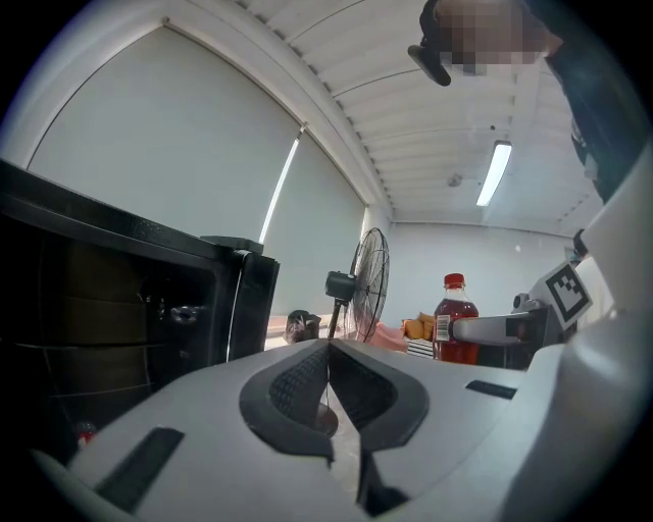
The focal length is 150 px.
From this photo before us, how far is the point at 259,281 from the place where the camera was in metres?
0.20

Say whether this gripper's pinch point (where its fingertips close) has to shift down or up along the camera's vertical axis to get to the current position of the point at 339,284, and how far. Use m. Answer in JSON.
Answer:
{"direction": "down", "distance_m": 0.091}

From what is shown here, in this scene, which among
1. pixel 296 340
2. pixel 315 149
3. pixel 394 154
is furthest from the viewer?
pixel 394 154

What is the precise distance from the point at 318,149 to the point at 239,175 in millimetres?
1107

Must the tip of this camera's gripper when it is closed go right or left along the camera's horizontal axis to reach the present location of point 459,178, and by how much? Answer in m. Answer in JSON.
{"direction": "right", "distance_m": 1.736}

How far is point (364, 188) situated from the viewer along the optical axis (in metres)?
2.38

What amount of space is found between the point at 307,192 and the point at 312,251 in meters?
0.66

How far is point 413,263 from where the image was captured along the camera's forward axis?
3.11 meters

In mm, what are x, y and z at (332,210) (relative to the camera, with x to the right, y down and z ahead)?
(68, -670, 1959)

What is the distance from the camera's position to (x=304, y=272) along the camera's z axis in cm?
166.2

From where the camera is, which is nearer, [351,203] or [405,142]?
[405,142]

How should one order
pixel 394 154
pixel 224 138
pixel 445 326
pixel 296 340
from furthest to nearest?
pixel 394 154, pixel 296 340, pixel 224 138, pixel 445 326

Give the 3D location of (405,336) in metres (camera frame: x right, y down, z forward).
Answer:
(1.414, 1.366, 2.420)

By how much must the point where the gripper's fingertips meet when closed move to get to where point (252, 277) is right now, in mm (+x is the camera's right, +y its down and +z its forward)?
(-109, -31, 85)

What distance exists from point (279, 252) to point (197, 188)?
0.82 metres

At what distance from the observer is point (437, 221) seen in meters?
2.92

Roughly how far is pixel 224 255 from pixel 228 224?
1004 millimetres

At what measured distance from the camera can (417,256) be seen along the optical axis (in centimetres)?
310.0

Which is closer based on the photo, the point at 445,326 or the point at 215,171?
the point at 445,326

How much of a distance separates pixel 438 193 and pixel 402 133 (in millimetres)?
1452

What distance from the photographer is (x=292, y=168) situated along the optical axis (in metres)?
1.36

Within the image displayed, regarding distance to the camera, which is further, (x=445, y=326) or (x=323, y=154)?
(x=323, y=154)

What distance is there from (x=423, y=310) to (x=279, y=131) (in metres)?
3.71

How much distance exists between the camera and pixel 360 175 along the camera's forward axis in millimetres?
2144

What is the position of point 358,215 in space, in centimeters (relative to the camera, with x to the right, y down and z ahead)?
(55.8, -80.5, 260.5)

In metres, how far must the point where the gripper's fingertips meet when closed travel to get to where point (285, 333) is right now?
1.53

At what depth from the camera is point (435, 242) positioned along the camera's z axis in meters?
2.96
